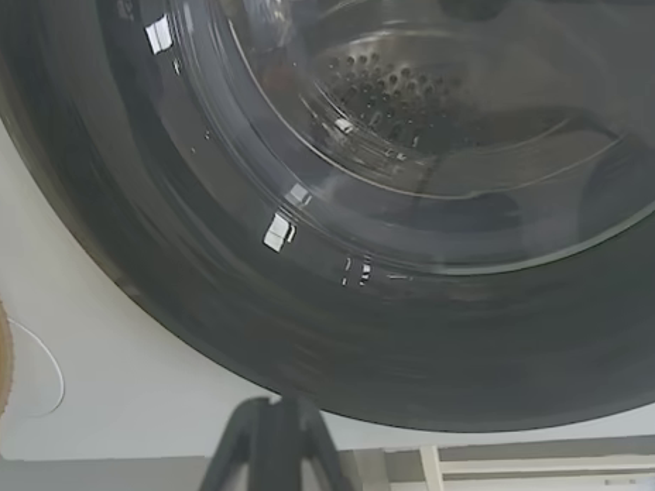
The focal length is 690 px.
Give me the range from the camera to the point at (239, 318).

393 mm

Quick check: how far is the point at (219, 223) from the point at (405, 202)?

108 mm

Work out how far the point at (405, 202) is from the camera's viewpoint.

403 mm

Who's closer to the camera, the point at (379, 205) or the point at (122, 374)?

The point at (379, 205)

Depth estimate for the point at (112, 61), please.

340 mm

i need the depth for the point at (222, 229)

384 mm

How much distance separates the camera from the point at (219, 223)?

383 mm

